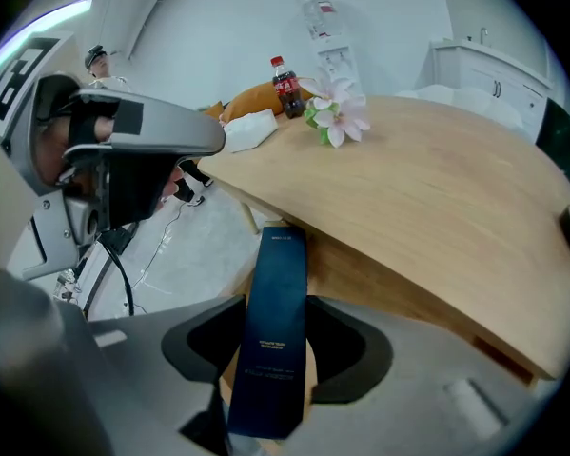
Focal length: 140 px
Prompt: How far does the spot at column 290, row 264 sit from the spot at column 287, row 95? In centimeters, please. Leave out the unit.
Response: 37.5

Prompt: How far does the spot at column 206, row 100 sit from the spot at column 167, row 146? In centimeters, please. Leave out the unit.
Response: 248.6

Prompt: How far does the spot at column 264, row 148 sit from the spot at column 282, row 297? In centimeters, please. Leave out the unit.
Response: 23.8

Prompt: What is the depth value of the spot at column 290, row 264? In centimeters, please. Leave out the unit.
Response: 10.7

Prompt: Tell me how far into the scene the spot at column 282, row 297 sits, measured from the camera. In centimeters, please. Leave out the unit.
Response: 9.6

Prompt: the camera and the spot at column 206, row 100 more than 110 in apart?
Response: no

